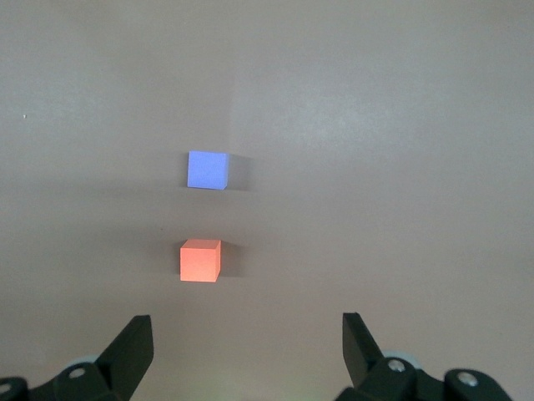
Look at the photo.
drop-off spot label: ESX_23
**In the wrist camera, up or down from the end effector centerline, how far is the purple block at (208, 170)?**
up: 2.7 inches

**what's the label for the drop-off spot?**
ESX_23

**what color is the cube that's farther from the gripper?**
it's blue.

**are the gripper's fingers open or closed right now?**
open, spread apart

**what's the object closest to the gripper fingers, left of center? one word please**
block

